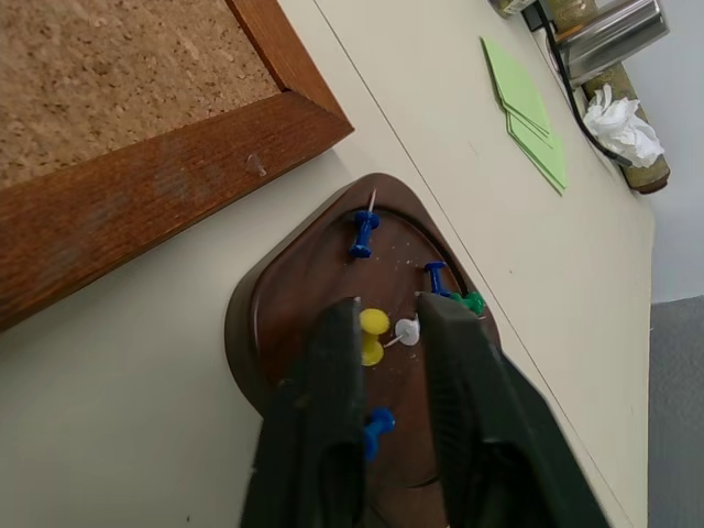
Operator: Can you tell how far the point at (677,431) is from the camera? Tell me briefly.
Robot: The distance between the lens and the point at (677,431) is 0.459 m.
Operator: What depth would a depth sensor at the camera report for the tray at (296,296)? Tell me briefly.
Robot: The z-distance from the camera to the tray at (296,296) is 0.111 m.
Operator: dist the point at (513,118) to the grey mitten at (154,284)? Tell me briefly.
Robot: I don't see any grey mitten in this image.
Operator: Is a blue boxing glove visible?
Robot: no
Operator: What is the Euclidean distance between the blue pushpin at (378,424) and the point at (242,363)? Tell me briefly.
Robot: The distance separating the blue pushpin at (378,424) and the point at (242,363) is roughly 0.039 m.
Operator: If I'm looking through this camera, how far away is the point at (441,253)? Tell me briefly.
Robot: The camera sees the point at (441,253) at a depth of 0.171 m.
